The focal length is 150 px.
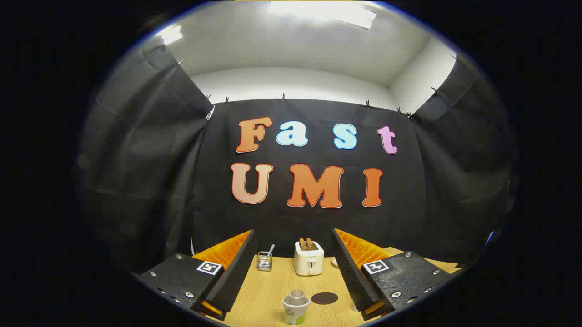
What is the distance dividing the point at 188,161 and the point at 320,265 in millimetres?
1042

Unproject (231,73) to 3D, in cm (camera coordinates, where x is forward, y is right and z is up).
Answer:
(189.4, -111.4, 191.5)

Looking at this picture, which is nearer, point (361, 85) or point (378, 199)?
point (378, 199)

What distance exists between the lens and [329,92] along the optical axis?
1856 millimetres

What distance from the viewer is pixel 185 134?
80.1 centimetres

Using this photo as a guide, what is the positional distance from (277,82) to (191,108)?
147.1 cm

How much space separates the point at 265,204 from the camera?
2.723 feet

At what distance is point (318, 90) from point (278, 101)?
1066 millimetres

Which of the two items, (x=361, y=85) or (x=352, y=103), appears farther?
(x=361, y=85)

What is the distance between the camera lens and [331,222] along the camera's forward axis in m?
0.81

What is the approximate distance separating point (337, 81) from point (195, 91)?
2122 millimetres

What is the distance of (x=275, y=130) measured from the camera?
1.02 meters

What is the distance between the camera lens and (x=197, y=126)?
0.93 metres

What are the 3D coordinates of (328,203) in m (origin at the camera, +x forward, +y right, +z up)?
(0.834, 0.192, -0.230)

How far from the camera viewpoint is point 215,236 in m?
0.75

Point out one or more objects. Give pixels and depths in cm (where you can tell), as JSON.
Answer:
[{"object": "toaster", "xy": [308, 258], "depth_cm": 50.5}, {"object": "worktop", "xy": [273, 290]}, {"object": "bottle", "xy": [295, 307]}, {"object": "small glass holder", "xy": [264, 260]}, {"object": "dark coaster", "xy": [323, 298]}]

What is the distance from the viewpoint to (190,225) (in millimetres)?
724

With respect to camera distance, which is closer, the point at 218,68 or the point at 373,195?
the point at 373,195
